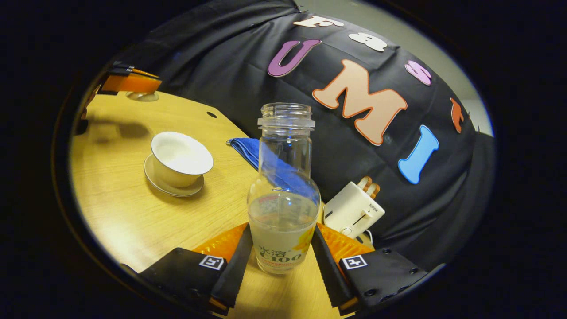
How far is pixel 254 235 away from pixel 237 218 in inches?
4.02

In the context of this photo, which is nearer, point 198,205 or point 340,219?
point 198,205

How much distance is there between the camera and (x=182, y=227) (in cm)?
12.2

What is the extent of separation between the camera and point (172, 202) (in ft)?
0.461

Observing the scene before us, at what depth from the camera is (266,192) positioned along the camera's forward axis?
0.322ft

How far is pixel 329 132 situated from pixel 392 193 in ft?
1.312

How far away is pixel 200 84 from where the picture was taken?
68.1cm

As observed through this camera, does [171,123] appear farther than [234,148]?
No

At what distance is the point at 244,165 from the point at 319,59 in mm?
636

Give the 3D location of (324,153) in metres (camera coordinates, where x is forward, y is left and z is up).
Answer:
(0.540, -0.156, 0.041)

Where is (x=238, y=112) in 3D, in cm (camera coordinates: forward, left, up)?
(64.7, 23.2, 28.7)

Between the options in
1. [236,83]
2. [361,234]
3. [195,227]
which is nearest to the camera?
[195,227]

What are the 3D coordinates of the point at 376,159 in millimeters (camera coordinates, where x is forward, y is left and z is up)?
(475, -362, 16)

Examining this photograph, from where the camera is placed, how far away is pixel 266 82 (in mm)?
580

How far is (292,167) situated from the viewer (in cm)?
9.8

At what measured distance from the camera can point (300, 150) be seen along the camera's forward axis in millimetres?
96

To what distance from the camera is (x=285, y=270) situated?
112 millimetres

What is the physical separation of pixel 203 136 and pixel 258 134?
0.291 metres

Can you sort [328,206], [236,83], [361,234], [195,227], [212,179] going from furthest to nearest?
[236,83], [361,234], [328,206], [212,179], [195,227]

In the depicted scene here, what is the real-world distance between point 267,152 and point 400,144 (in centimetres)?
59.3

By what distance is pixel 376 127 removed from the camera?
0.457 metres

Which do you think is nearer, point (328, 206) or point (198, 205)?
point (198, 205)

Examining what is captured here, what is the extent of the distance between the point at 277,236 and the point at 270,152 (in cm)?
7.2
